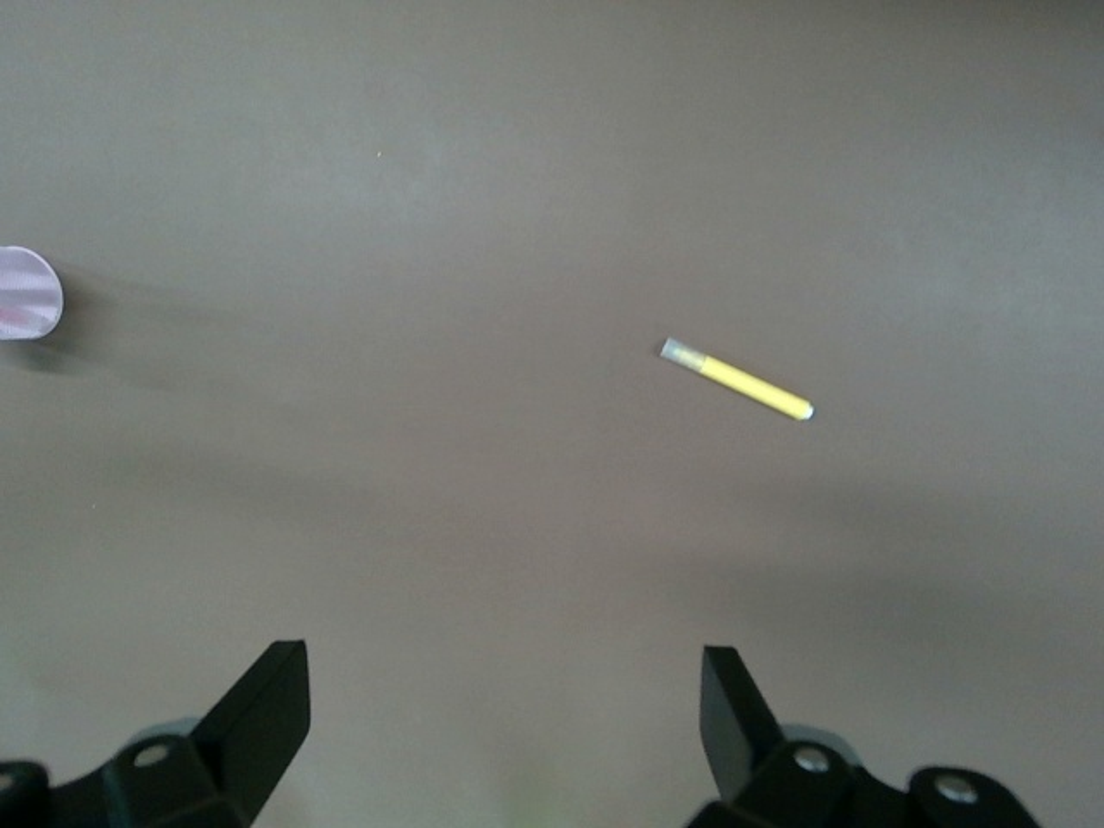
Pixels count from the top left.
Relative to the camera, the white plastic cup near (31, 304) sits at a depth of 56.1cm.
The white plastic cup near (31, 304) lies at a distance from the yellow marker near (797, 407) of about 64.8cm.
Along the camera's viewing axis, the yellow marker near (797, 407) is 54.5cm out.
